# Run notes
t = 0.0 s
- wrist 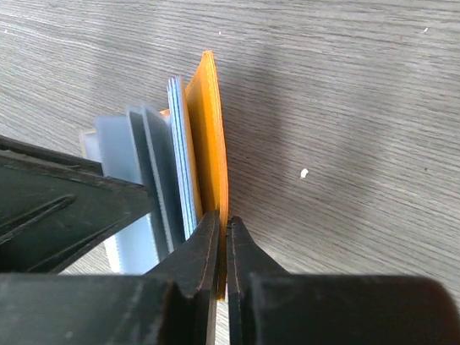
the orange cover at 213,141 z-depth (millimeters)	135
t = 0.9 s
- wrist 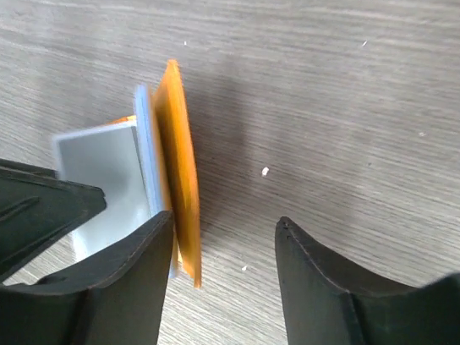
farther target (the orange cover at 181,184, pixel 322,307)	orange cover at 181,184
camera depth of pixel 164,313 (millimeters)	233
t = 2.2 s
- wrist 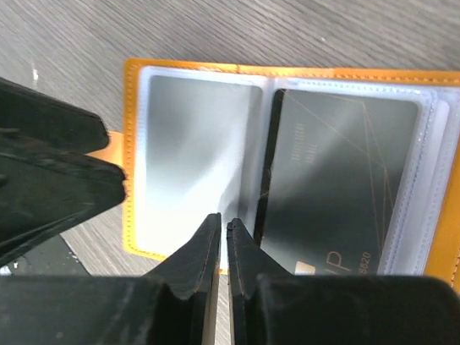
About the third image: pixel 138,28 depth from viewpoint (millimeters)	191
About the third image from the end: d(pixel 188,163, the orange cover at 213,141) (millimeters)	15
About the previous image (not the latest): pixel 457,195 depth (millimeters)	154
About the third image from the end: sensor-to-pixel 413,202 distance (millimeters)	151
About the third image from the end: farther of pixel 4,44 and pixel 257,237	pixel 4,44
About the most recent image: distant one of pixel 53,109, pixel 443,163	pixel 53,109
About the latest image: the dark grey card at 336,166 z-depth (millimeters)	128
